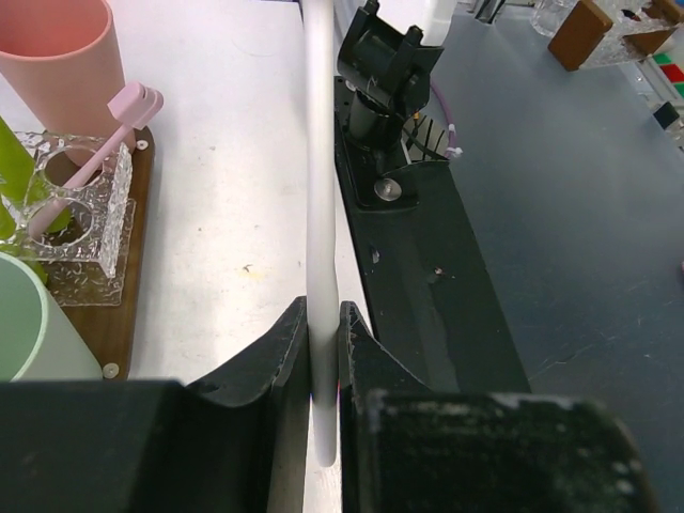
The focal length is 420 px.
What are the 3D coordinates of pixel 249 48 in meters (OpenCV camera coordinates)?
(-0.115, -0.272, 0.534)

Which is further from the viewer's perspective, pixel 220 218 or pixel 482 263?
pixel 482 263

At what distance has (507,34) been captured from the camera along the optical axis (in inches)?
26.15

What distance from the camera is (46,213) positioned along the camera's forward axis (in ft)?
0.90

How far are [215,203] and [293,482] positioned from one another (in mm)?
368

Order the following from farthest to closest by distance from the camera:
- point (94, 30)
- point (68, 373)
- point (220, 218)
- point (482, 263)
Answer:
point (482, 263), point (220, 218), point (94, 30), point (68, 373)

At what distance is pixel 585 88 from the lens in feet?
2.08

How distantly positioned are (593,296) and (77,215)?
49.0 centimetres

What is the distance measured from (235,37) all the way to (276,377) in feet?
1.86

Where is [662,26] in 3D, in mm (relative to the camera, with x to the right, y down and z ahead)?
(497, -363, 643)

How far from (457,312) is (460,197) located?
0.14 meters

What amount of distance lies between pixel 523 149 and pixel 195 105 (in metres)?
0.41

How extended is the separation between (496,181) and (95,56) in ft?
1.38

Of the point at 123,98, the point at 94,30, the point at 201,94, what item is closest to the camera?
the point at 123,98

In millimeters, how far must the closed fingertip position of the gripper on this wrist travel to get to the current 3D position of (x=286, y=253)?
264

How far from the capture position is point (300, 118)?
49.4 centimetres

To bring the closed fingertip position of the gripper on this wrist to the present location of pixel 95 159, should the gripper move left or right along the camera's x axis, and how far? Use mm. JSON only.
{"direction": "left", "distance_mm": 164}

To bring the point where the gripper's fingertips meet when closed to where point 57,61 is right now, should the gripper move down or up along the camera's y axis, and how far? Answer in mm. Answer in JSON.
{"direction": "up", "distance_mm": 147}

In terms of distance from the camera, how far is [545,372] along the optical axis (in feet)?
1.30

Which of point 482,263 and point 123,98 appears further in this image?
point 482,263

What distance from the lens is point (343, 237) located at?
1.405 ft

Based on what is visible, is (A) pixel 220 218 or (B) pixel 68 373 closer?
(B) pixel 68 373

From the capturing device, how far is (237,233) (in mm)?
408

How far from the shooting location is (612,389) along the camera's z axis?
402 millimetres

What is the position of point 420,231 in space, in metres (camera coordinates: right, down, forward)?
(0.086, -0.032, 0.448)

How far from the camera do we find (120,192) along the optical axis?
30.4 centimetres

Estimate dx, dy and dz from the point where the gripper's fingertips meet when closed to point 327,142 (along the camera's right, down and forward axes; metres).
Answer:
(0.002, -0.045, -0.049)
